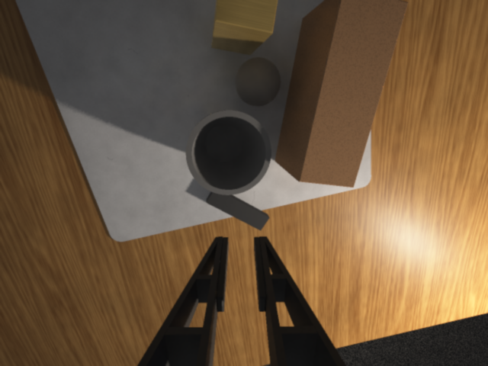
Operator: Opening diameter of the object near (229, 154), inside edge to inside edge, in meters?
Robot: 0.062
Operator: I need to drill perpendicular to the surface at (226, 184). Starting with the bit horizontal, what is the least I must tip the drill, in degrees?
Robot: 4
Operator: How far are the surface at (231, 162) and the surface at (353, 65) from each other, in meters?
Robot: 0.142
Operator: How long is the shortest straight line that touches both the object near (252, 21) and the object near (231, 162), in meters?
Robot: 0.053
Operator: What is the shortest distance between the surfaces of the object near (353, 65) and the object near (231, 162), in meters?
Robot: 0.023
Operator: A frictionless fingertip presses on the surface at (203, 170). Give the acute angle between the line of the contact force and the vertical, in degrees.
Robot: 82
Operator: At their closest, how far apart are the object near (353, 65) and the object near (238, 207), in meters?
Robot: 0.058
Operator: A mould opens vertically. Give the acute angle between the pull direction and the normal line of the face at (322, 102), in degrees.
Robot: 1
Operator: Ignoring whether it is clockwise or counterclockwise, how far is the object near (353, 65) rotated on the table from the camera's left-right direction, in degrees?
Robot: 81
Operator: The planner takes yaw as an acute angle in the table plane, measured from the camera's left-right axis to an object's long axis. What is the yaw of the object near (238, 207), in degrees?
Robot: 33
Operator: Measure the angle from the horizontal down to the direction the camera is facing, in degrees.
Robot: 70
